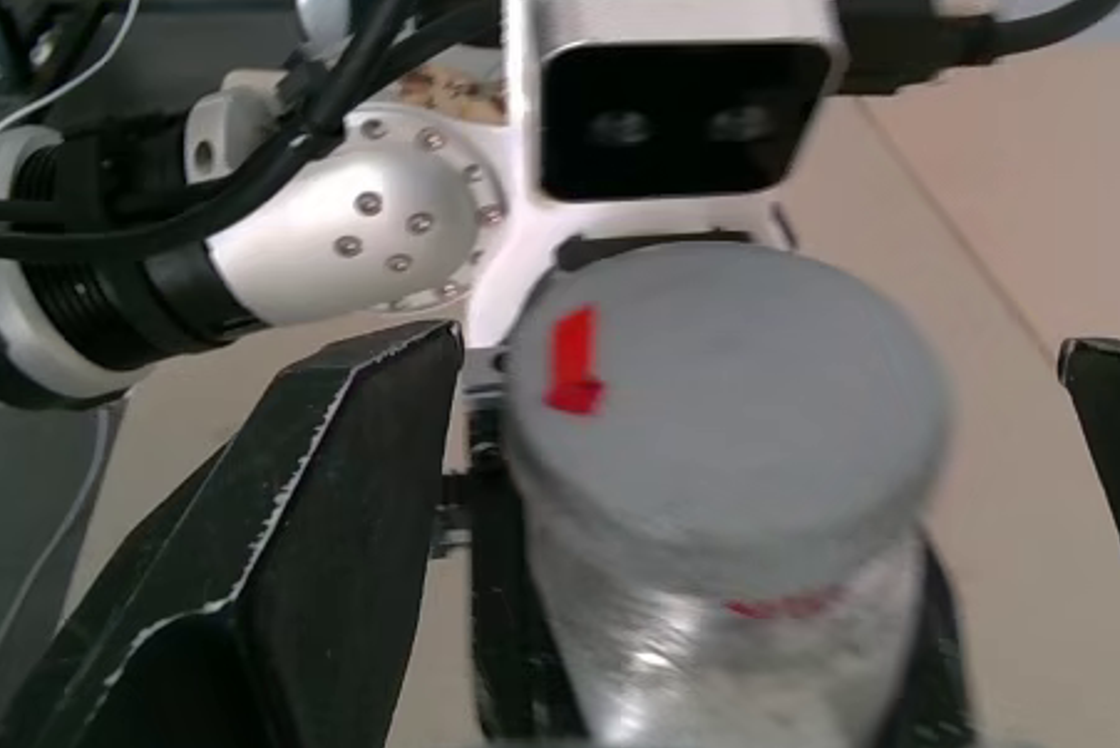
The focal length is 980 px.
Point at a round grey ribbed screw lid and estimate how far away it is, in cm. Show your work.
Position in the image: (758, 448)
Edges: (512, 419), (947, 419)
Size in pixels = 947 − 512 = 435 px
Physical size ≈ 4.1 cm
Depth = focal length × physical size / size in pixels = 980 × 4.1 / 435 = 9.2 cm
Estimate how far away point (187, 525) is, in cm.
6.2
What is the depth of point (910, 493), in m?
0.088
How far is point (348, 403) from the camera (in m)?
0.074
